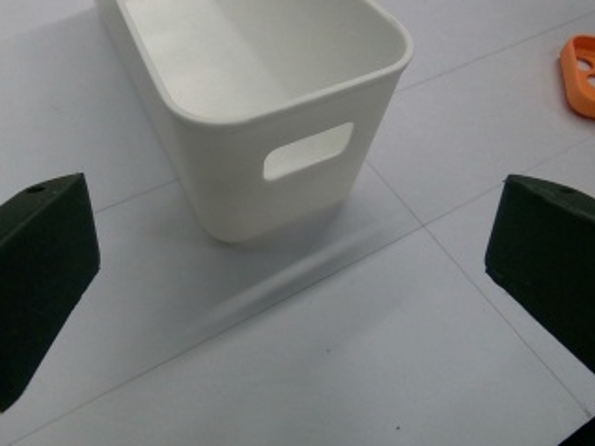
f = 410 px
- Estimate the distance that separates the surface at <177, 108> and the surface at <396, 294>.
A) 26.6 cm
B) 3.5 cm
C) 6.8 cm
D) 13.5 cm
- D
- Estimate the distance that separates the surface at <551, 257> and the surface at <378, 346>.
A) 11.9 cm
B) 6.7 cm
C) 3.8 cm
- A
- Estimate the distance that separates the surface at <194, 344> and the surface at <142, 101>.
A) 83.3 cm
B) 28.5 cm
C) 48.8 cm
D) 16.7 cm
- D
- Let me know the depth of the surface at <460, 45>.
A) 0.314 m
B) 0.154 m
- A
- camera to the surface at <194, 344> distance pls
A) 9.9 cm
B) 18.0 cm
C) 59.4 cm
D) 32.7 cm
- B
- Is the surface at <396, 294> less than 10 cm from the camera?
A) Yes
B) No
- B
